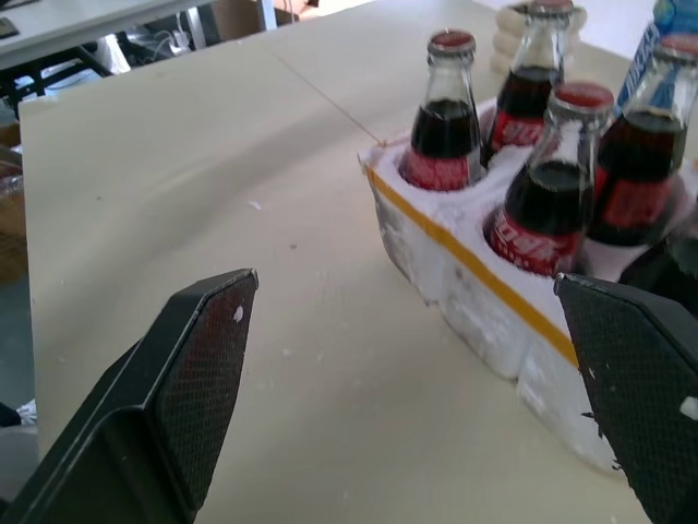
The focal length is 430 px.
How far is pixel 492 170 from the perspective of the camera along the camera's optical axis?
0.30 m

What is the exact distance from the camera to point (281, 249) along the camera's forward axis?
1.344 feet

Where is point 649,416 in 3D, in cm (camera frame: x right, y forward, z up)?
(5.0, 6.9, -2.5)

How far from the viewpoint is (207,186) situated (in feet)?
1.60

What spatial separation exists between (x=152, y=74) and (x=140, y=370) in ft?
2.53

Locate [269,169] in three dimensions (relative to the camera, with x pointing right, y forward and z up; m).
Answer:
(-0.085, 0.496, 0.105)

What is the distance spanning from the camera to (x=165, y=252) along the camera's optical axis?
1.382ft

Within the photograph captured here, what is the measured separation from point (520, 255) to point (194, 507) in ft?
0.71

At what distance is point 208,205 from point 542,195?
0.35 metres

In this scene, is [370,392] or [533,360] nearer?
[533,360]

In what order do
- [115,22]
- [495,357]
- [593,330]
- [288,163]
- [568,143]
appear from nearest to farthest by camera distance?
[593,330], [568,143], [495,357], [288,163], [115,22]

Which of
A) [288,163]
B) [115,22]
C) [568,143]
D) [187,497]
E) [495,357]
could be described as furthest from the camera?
[115,22]

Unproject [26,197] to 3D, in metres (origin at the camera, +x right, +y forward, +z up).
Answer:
(-0.382, 0.512, 0.077)

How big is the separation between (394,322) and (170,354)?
11.40 inches

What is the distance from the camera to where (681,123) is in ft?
0.77

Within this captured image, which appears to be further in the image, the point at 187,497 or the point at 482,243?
the point at 482,243

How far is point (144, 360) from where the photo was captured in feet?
0.21

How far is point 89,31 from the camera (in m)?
1.04

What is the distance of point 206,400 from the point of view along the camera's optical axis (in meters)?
0.07

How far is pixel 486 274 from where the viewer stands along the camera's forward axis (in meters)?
0.24

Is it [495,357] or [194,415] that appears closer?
[194,415]
